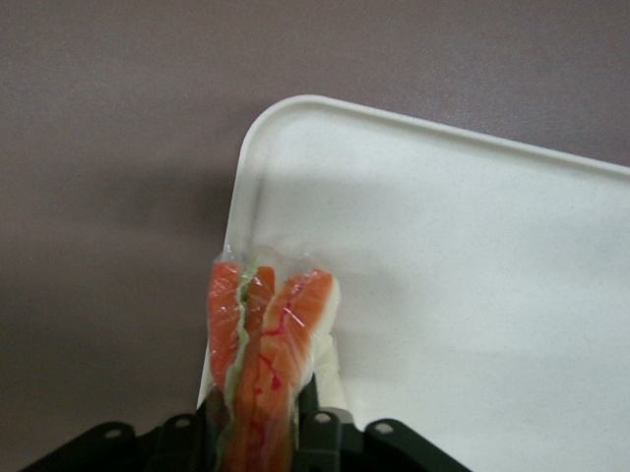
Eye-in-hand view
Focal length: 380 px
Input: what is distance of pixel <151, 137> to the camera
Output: Depth: 20.9 centimeters.
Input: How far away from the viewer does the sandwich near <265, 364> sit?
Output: It's 12.6 centimeters away.
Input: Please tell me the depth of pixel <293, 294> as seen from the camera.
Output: Somewhere near 14.8 centimeters.
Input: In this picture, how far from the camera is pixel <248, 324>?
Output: That's 14.0 centimeters.
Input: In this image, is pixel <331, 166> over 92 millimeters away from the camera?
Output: yes
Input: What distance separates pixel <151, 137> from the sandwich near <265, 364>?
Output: It comes to 14.8 centimeters.
